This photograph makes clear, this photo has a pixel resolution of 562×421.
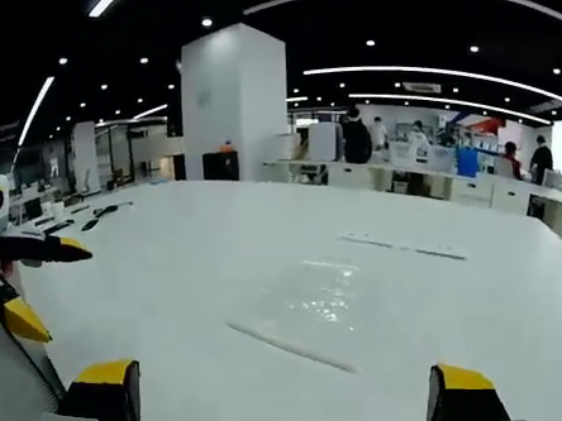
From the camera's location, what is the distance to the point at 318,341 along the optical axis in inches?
11.21

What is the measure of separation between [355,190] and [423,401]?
109.7 centimetres

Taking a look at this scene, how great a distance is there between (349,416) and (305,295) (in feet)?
0.712

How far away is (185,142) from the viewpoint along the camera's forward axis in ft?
11.345

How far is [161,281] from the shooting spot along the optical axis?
43.4 centimetres

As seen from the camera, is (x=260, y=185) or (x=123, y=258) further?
(x=260, y=185)

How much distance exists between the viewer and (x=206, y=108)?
3175 mm

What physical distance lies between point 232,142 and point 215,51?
4.220 feet

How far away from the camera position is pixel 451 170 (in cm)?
223.7

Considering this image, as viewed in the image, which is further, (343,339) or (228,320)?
(228,320)

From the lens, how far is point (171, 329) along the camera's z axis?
0.307 meters

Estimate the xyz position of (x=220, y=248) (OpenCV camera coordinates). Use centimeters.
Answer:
(-13.4, 8.3, 57.9)

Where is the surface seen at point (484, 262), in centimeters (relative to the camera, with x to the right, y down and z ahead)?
(44.2, 9.9, 44.9)

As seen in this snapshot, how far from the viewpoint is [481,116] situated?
4.684m

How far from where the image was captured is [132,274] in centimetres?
45.3

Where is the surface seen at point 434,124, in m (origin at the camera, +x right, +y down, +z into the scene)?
(3.544, -2.103, 5.265)

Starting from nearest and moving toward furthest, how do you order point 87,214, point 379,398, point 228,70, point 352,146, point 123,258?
point 379,398
point 123,258
point 87,214
point 228,70
point 352,146

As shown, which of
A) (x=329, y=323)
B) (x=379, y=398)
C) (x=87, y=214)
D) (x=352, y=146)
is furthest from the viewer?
(x=352, y=146)

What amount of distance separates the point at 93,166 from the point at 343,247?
6.838 meters

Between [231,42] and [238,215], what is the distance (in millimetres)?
2933

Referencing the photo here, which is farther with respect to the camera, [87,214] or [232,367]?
[87,214]

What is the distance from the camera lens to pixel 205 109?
318.9 centimetres

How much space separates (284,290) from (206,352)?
0.168m
